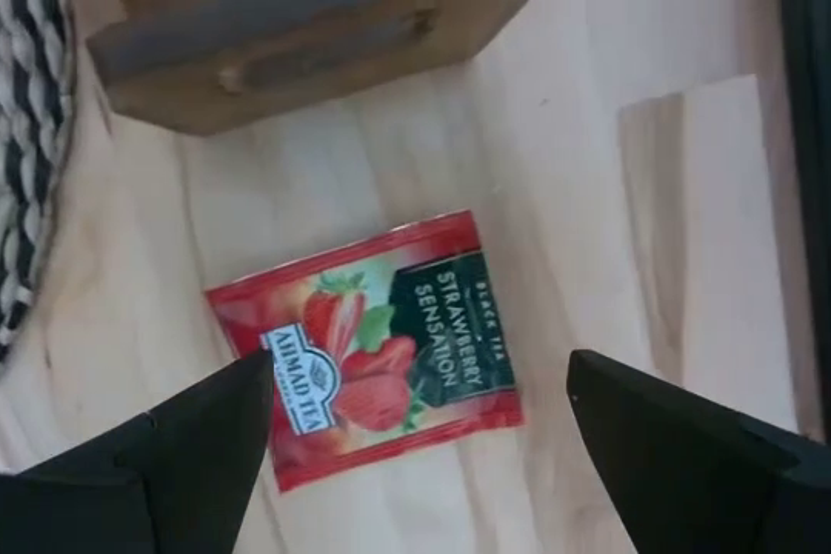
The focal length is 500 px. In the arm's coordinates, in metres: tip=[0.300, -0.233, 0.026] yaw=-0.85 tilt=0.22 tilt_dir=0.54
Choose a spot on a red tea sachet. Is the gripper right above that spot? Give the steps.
Red tea sachet: at (376, 350)
Where the gripper would land: (409, 332)
Offset right in the picture ≈ -0.010 m
Offset up in the picture ≈ -0.005 m
Picture right, in the arm's axes = (cos(yaw), sin(yaw)) = (cos(-0.85), sin(-0.85)) = (0.660, -0.751)
Picture up, in the arm's axes = (-sin(yaw), cos(yaw)) = (0.751, 0.660)
Move = offset right × picture right + offset up × picture up = -0.010 × (0.660, -0.751) + (-0.005) × (0.751, 0.660) = (-0.010, 0.004) m
Target = tip + move = (0.300, -0.233) + (-0.010, 0.004) = (0.290, -0.229) m
Distance to move = √((-0.010)² + 0.004²) = 0.011 m
Lined up (within 0.02 m)? 0.011 < 0.02, so yes
